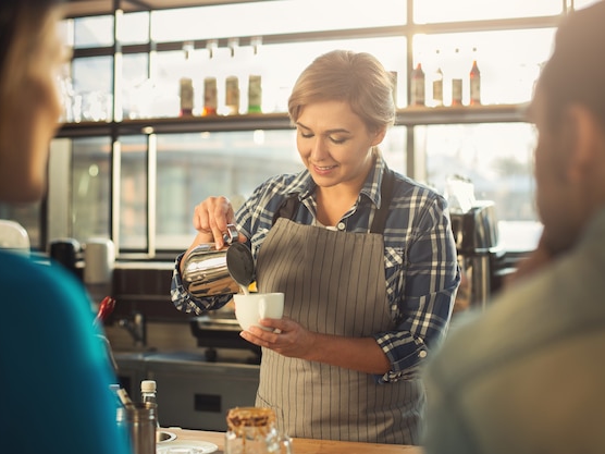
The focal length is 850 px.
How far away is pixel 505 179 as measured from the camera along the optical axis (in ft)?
13.9

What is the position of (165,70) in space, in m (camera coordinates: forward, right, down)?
(4.78, -0.76, -0.88)

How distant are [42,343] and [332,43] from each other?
390cm

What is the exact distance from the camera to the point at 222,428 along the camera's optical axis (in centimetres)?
365

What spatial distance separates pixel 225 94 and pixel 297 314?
2.20m

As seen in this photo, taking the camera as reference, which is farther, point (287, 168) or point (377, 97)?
point (287, 168)

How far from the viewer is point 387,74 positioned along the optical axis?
2298mm

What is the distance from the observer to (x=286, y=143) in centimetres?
463

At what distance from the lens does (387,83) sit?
2.27m

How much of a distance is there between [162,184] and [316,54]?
1144 millimetres

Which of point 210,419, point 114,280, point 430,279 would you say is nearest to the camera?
point 430,279

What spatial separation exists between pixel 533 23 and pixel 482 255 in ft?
4.03

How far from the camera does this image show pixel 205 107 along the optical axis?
4.25 metres

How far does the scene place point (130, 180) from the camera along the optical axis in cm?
483

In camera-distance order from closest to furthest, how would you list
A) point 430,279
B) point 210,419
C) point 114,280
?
1. point 430,279
2. point 210,419
3. point 114,280

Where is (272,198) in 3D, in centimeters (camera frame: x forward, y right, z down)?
(239, -8, -8)

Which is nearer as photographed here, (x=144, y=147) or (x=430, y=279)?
(x=430, y=279)

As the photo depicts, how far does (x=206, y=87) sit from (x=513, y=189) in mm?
1614

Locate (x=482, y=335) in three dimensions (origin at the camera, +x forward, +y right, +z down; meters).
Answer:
(0.68, 0.14, 0.09)

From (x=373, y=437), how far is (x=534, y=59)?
2.57 meters

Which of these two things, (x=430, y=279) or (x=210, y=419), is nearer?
(x=430, y=279)

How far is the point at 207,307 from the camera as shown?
2338 millimetres

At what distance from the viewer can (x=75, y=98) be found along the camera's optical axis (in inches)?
189
